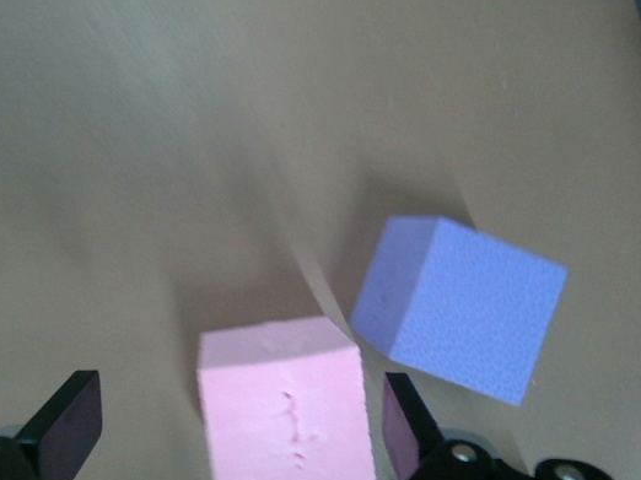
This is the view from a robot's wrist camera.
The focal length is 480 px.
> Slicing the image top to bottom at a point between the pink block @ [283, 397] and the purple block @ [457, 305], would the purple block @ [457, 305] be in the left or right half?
Right
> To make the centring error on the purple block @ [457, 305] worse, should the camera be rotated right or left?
Left
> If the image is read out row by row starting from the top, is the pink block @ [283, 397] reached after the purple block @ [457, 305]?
Yes
